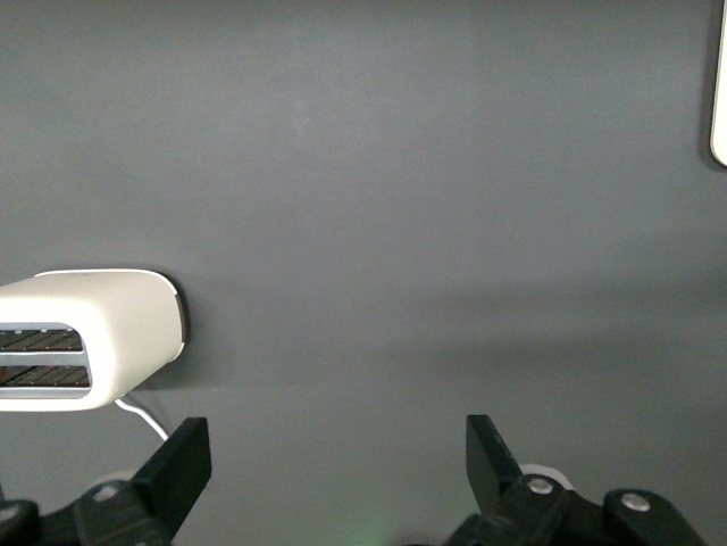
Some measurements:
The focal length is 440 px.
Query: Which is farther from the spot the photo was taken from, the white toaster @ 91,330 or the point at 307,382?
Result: The point at 307,382
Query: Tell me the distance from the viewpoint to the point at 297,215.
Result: 564 millimetres
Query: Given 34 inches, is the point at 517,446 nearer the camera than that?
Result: Yes
